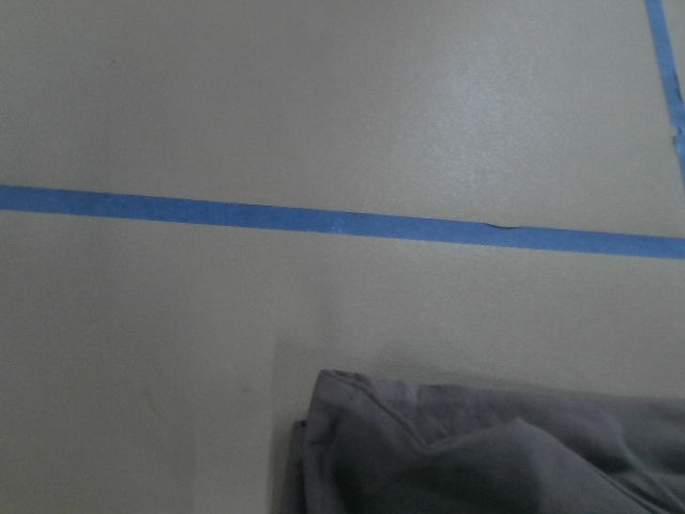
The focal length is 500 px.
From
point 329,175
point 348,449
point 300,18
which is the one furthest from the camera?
point 300,18

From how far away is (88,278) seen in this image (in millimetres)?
187

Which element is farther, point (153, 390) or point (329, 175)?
point (329, 175)

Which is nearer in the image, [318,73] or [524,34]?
[318,73]

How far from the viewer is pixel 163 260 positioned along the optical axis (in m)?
0.192

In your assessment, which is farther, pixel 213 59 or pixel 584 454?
pixel 213 59

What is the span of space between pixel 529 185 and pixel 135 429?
0.614 feet

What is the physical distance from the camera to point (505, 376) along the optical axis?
0.196 m

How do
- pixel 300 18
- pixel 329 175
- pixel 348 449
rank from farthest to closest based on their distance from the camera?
1. pixel 300 18
2. pixel 329 175
3. pixel 348 449

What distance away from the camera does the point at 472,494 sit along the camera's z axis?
178 millimetres

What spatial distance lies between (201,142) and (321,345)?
0.098 metres

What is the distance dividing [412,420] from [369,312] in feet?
0.142

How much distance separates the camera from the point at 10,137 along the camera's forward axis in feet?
0.655

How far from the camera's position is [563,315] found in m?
0.206

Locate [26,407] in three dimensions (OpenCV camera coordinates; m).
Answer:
(-0.110, 0.051, 0.172)

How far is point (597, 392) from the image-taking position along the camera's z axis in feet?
0.651

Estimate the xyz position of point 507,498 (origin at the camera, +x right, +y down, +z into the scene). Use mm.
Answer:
(58, 85, 176)

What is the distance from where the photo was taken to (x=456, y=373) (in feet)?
0.634

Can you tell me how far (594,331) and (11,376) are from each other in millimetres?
223

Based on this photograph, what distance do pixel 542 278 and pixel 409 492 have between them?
0.101 meters

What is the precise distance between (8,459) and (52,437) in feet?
0.050

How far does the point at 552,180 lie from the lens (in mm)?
224

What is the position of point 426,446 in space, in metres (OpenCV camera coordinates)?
(0.030, 0.067, 0.180)
